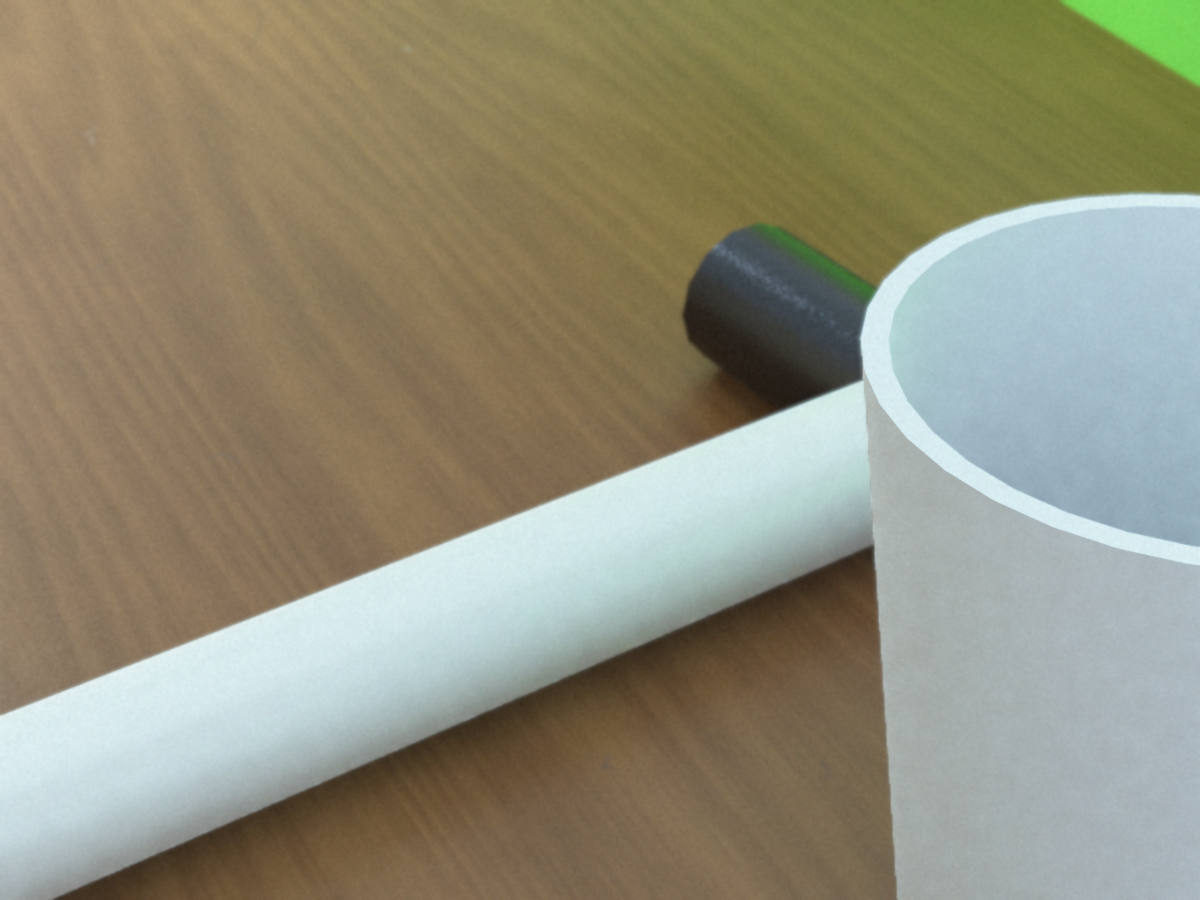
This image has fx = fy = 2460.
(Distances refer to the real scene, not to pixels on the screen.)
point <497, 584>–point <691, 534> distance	32 millimetres
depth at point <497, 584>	349 millimetres
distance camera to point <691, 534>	364 millimetres
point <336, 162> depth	512 millimetres
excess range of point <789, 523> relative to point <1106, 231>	79 millimetres
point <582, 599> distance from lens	354 millimetres
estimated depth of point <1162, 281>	297 millimetres
